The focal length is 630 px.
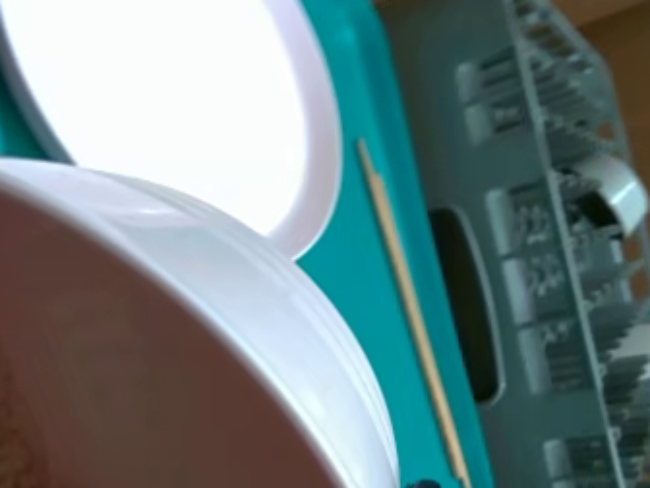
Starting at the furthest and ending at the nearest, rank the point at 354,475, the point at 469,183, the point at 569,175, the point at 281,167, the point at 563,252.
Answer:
the point at 569,175
the point at 469,183
the point at 563,252
the point at 281,167
the point at 354,475

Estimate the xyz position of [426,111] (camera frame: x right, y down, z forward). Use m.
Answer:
(0.077, -0.099, 0.472)

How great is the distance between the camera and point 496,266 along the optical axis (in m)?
0.457

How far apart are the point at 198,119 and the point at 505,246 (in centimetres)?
25.2

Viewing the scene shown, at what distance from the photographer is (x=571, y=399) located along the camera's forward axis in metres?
0.437

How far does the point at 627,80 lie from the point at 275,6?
2.817ft

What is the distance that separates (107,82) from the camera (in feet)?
0.860

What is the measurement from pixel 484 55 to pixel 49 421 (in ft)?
1.331

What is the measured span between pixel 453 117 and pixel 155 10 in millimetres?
239

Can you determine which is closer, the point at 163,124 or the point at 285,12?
the point at 163,124

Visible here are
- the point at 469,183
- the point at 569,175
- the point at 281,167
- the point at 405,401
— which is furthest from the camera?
the point at 569,175

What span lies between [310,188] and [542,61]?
0.337 metres

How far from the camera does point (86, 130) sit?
248 millimetres

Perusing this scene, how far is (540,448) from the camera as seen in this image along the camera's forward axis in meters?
0.451

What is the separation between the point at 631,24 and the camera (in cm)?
100.8

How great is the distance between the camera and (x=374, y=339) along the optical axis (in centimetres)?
38.3

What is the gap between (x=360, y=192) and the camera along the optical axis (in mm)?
412

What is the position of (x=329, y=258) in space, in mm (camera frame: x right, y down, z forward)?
(4, 9, 365)

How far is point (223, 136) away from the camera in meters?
0.309

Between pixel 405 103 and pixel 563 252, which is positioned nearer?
pixel 563 252

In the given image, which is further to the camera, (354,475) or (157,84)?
(157,84)

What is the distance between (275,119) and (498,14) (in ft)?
0.654

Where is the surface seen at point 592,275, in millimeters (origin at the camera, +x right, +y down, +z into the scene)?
(327, 39, 735)
